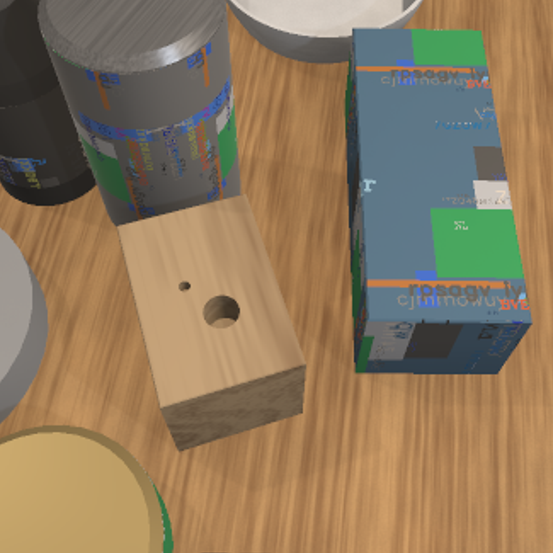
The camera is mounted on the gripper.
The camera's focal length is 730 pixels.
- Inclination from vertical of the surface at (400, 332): 0 deg
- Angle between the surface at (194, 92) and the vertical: 0 deg
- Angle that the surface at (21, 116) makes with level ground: 90 deg
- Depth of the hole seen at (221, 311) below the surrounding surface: 0.8 inches
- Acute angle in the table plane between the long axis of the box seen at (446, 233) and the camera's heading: 2 deg
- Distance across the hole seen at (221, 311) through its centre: 0.5 inches
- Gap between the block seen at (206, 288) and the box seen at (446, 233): 1.1 inches
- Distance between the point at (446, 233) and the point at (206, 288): 3.8 inches
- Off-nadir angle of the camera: 29 deg
